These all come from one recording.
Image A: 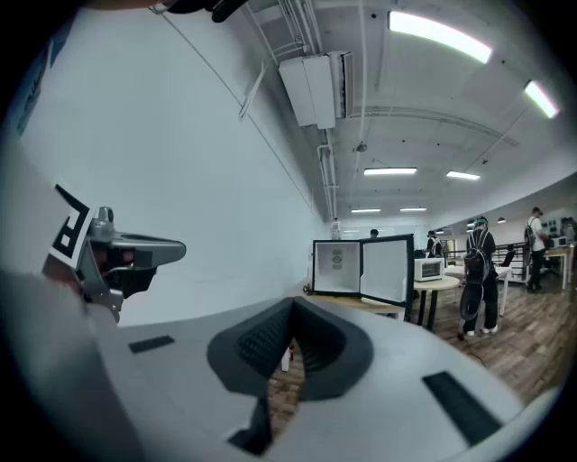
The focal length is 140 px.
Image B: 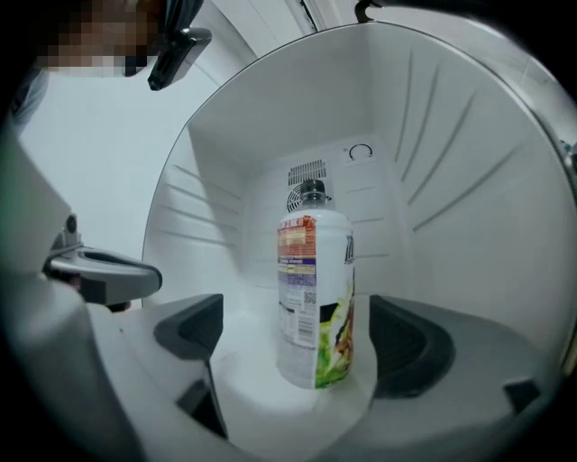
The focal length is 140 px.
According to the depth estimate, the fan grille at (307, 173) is 0.3 meters from the camera.
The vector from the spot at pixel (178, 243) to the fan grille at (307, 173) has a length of 0.3 meters.
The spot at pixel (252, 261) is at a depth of 0.3 meters.
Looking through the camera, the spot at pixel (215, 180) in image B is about 0.3 meters away.
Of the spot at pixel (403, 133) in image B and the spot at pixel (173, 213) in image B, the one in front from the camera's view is the spot at pixel (403, 133) in image B.
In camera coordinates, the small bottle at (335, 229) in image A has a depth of 1.2 meters.
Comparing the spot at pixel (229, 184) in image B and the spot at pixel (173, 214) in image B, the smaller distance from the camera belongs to the spot at pixel (173, 214) in image B.
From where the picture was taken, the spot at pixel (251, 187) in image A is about 1.0 meters away.
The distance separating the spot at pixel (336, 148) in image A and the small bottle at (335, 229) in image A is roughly 2.8 meters.
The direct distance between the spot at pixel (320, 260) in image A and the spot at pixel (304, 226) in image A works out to 1.3 meters.
